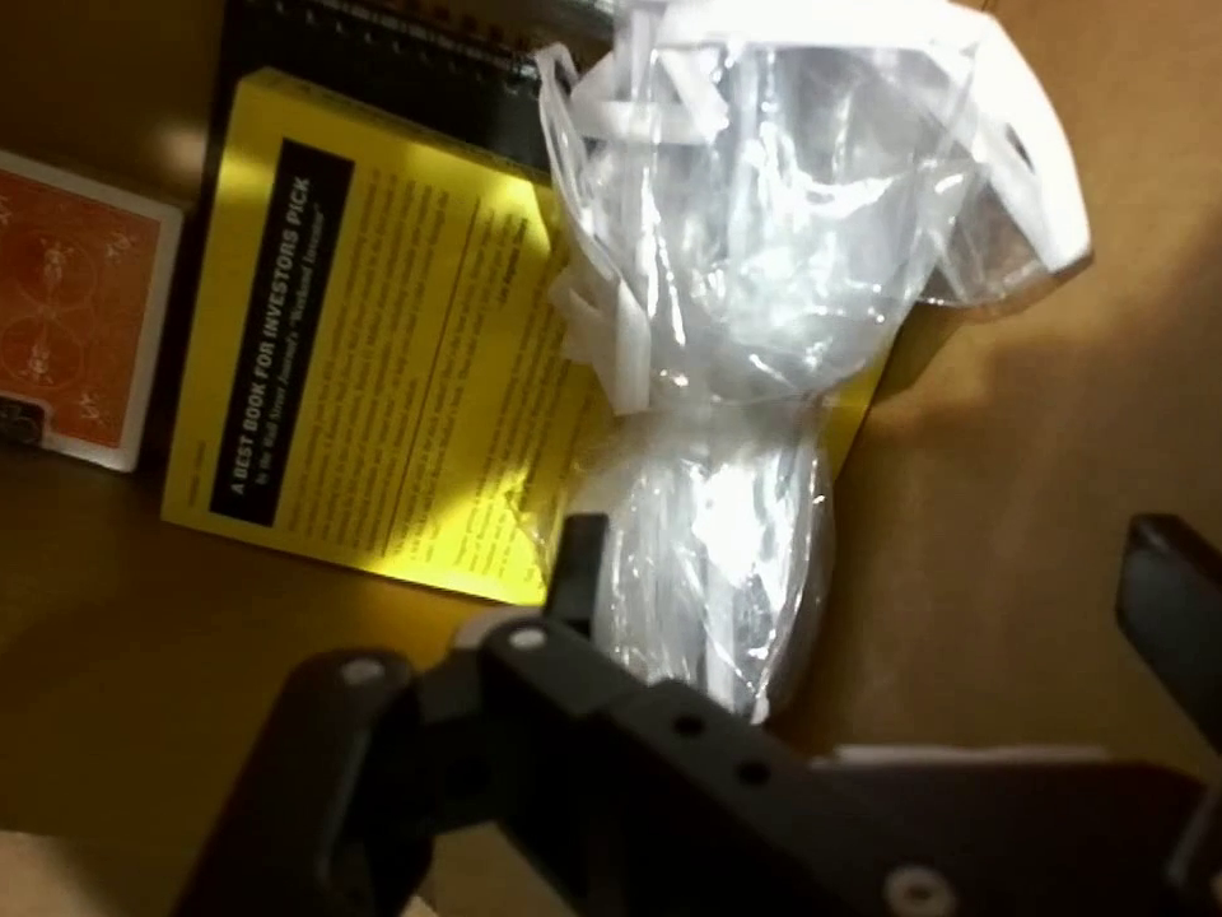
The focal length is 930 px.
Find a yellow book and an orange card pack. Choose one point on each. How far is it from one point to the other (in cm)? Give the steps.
Yellow book: pixel (385, 357), depth: about 29.5 cm
Orange card pack: pixel (51, 306), depth: about 29.3 cm
Difference in the image plane: about 10.5 cm
Depth difference = 29.5 - 29.3 = 0.2 cm
Distance = sqrt(difference in the image plane^2 + depth difference^2) = sqrt(10.5^2 + 0.2^2) = 10.5 cm
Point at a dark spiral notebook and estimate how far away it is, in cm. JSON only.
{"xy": [385, 77], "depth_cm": 28.9}
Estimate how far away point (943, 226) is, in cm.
21.8
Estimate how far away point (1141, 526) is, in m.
0.153
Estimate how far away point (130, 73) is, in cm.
28.4
